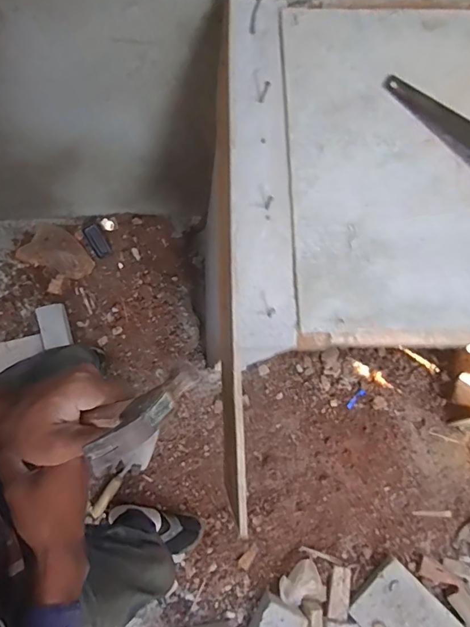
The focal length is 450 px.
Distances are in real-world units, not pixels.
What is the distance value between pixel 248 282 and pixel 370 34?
36.6cm

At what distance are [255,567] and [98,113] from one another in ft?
4.047

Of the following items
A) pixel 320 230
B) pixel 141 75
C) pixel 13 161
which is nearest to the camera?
pixel 320 230

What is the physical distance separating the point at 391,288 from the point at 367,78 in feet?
0.902

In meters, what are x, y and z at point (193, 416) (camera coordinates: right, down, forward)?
(-0.128, 0.307, 1.328)

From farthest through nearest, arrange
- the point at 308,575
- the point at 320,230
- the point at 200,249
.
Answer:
the point at 200,249 > the point at 308,575 > the point at 320,230

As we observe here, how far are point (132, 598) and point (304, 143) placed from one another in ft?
2.352

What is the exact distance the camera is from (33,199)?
1184 mm

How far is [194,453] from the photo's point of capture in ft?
4.322

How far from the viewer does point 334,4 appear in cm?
61.3

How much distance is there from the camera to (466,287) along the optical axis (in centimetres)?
56.9

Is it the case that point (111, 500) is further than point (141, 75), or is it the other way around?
point (111, 500)

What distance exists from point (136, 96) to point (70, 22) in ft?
0.551

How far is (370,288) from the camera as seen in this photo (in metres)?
0.551

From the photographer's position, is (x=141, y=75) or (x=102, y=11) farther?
(x=141, y=75)

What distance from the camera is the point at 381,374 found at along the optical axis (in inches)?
56.51

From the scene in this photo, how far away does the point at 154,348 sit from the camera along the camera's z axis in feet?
4.432

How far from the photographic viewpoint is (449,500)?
1379mm

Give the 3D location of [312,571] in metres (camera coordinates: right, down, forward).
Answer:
(0.207, 0.710, 1.260)

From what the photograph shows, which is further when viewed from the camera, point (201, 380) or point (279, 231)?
point (201, 380)

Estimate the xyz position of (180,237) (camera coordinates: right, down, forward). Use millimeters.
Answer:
(-174, -235, 1370)

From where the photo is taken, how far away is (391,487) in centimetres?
137.0

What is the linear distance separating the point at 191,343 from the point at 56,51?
0.880 m
